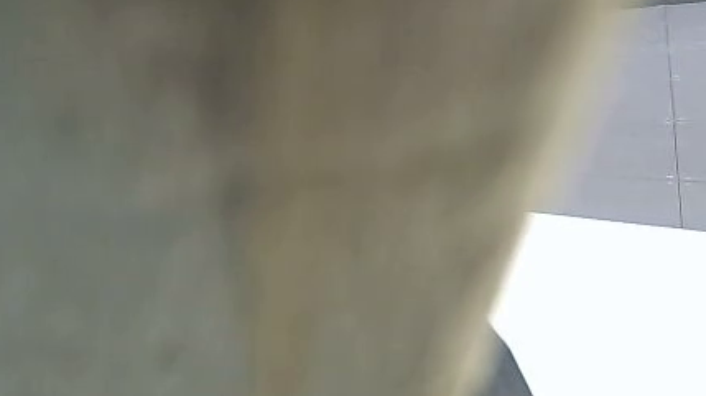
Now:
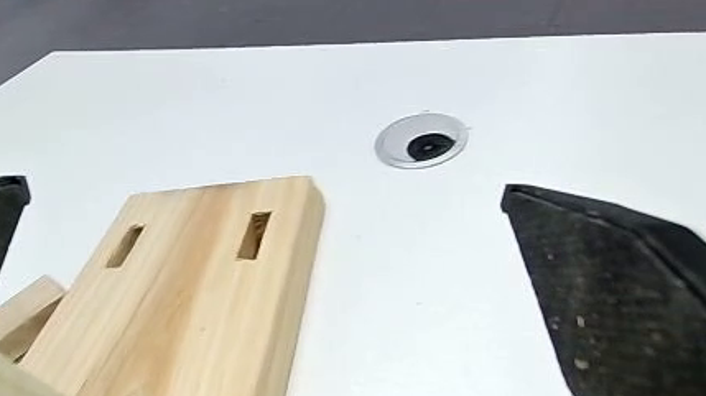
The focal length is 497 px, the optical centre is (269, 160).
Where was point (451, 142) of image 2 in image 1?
hidden
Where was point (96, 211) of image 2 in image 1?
hidden
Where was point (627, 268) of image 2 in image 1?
on the gripper
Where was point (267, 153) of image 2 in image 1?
hidden
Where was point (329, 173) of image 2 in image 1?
hidden
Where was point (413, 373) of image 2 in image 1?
out of view
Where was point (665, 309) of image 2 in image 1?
on the gripper
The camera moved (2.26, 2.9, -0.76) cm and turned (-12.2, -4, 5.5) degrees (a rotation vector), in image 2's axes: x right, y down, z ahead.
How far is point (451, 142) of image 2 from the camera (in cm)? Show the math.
Match in image 1: hidden, so can't triangulate
Depth ~ 32.2 cm
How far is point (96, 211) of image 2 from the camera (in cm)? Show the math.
Match in image 1: hidden, so can't triangulate
Depth ~ 40.4 cm
